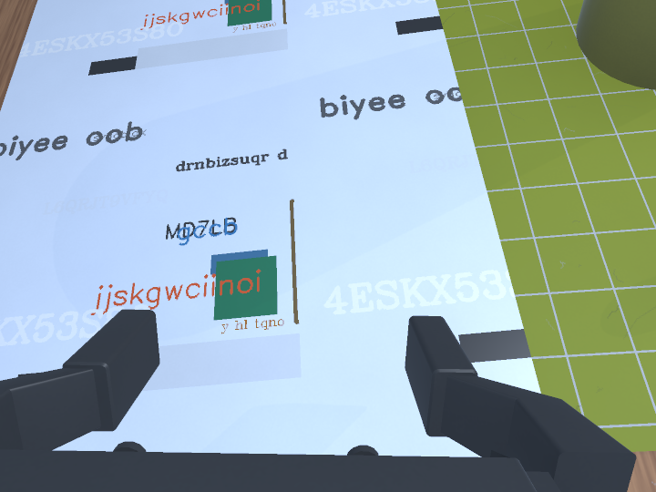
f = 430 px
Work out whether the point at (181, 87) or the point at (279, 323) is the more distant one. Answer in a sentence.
The more distant is the point at (181, 87).
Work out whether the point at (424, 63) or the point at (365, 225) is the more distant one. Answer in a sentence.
The more distant is the point at (424, 63).
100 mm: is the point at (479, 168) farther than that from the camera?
Yes
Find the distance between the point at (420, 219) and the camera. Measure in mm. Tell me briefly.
Close to 157 mm.
